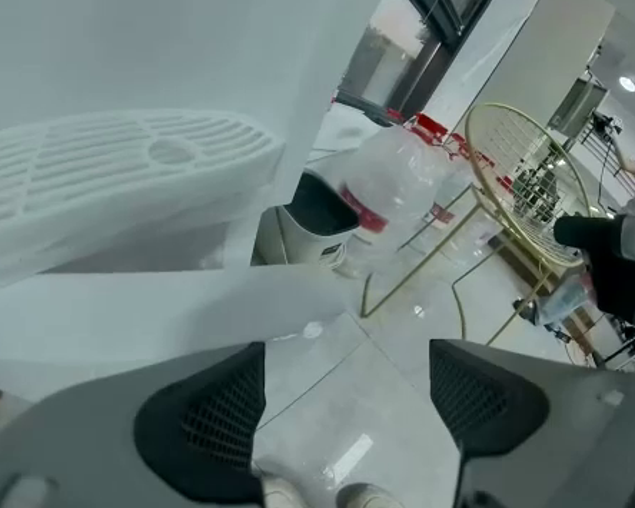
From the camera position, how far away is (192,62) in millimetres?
73

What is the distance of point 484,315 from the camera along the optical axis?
0.827 m

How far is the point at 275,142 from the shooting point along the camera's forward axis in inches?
4.48

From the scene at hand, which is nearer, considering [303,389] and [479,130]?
[303,389]

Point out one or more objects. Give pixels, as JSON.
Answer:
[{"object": "drip tray", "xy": [72, 186]}]

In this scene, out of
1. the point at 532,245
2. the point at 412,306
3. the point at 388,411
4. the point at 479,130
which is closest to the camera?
the point at 532,245

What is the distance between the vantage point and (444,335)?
0.666 meters

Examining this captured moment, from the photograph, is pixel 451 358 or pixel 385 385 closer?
pixel 451 358

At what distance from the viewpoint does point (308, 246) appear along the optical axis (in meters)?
0.462

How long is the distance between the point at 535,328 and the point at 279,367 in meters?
1.534

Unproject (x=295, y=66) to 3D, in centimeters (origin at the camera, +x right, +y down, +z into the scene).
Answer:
(-1.5, -10.0, 9.3)

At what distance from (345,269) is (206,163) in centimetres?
61.6

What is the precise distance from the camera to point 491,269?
46.70 inches

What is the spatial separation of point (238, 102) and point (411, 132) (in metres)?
0.502

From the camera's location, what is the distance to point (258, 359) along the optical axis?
8.6 centimetres

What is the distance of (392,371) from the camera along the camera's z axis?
0.525 meters

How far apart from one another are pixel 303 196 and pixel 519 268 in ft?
6.582

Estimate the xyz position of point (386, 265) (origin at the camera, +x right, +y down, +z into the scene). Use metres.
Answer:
(0.269, 0.047, 0.809)
